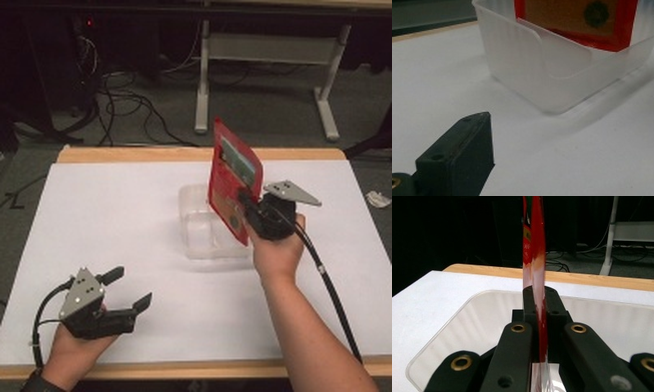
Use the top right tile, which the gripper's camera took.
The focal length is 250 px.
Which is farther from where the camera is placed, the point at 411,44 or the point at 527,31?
the point at 411,44

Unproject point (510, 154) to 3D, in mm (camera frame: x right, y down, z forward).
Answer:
(-11, 52, 229)

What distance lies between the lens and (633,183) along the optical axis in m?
0.197

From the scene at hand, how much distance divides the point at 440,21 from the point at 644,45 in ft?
5.381

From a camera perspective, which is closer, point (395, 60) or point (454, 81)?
point (454, 81)

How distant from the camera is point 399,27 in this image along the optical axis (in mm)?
1624

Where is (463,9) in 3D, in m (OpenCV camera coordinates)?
(-0.395, -0.591, 1.793)

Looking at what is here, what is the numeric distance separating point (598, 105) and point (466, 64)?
193 millimetres

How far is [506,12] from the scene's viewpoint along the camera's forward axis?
13.04 inches

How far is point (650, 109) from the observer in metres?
0.279

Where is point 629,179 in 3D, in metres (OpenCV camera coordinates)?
(0.091, 0.070, 0.201)

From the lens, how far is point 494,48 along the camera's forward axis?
29.2 centimetres

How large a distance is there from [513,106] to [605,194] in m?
0.139

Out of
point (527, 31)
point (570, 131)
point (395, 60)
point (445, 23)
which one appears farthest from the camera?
point (445, 23)

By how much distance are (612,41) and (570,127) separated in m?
0.116

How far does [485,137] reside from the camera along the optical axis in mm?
95

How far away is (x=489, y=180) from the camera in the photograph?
0.207 m

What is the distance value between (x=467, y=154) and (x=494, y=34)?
8.50 inches

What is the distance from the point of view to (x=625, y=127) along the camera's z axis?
0.835 feet

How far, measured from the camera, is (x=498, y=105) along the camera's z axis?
0.949 ft

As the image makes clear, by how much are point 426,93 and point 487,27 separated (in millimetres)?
107

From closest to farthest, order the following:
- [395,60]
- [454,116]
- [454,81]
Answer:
[454,116]
[454,81]
[395,60]

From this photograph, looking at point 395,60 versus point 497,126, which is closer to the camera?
point 497,126
